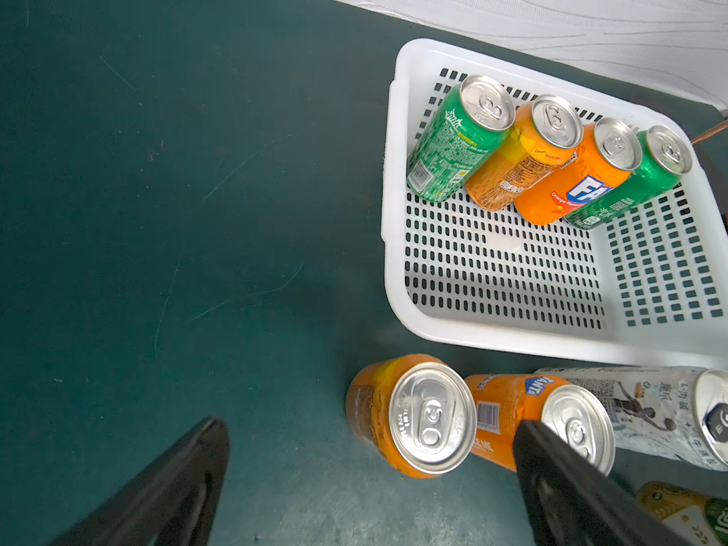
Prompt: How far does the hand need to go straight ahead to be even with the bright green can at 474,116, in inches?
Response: 8.4 inches.

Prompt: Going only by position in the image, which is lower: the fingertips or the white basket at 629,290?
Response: The fingertips.

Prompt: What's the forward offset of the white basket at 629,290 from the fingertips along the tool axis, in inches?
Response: 9.3 inches.

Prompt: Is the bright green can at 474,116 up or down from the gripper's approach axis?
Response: Up.

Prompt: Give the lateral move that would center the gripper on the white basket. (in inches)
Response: 11.6 inches right.

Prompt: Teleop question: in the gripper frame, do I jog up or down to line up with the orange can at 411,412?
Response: Down.

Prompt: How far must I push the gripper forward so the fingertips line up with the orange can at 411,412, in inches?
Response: 2.2 inches.

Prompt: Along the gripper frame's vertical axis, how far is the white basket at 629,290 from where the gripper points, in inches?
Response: 3.7 inches down.

